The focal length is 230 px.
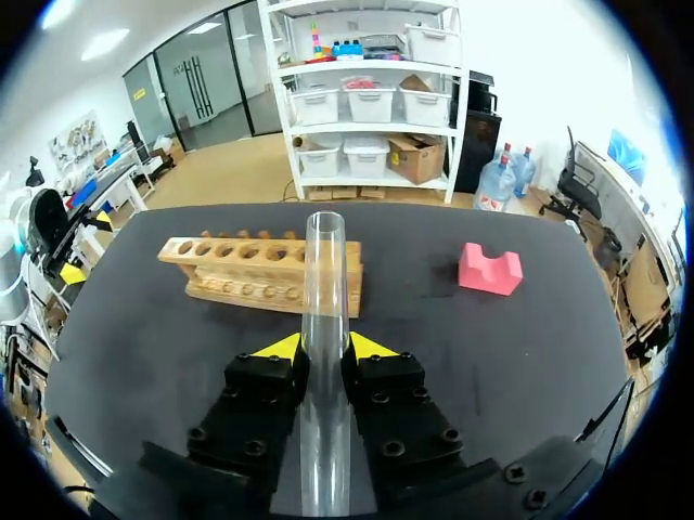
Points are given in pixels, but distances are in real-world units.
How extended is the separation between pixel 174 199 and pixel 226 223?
240.8 cm

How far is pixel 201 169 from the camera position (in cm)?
251.7

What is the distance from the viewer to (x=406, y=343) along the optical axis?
21.8 centimetres

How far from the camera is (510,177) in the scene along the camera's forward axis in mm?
1129

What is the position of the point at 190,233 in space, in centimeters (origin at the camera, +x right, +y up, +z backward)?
(-27.4, 3.6, -37.9)

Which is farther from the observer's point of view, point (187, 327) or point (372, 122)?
point (372, 122)

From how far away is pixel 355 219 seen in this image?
0.358 m

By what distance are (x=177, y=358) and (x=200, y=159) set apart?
11.394 feet

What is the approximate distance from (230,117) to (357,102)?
272.2 cm

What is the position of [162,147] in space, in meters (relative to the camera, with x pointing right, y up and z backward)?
(-2.705, 1.657, -2.595)

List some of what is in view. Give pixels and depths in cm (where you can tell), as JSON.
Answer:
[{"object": "rack", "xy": [260, 271]}, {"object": "pink notched block", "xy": [488, 271], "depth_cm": 23.3}, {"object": "clear glass test tube", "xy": [324, 271]}]

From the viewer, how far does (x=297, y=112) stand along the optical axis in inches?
48.26

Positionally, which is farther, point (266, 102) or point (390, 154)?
point (266, 102)

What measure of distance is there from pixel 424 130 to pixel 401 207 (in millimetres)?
1139

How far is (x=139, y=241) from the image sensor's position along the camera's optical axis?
388 mm

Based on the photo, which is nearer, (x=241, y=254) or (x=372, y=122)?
(x=241, y=254)

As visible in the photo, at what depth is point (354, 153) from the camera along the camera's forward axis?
1.399 m

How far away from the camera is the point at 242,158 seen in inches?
98.78
